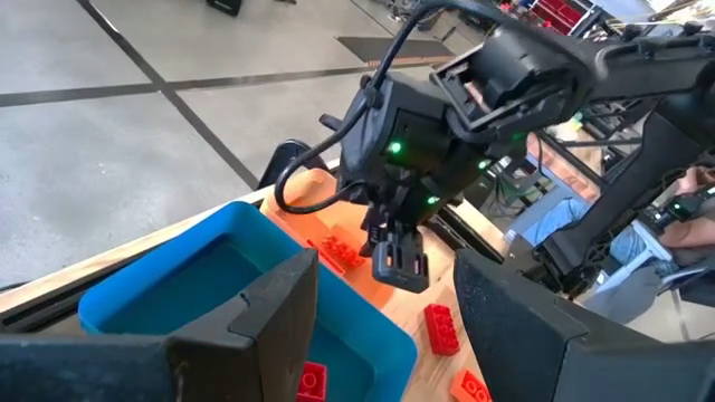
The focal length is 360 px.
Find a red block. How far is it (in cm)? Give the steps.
Position in the image: (438, 314)
Endpoints: (434, 304), (447, 355)
Size in the image = √((447 − 434)² + (355 − 304)²) = 53 px
Physical size ≈ 6.7 cm
Depth = focal length × physical size / size in the image = 360 × 6.7 / 53 = 45.5 cm
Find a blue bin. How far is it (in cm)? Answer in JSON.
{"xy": [192, 274], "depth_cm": 38.3}
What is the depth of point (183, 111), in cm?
198.5
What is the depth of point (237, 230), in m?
0.421
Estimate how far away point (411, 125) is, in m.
0.256
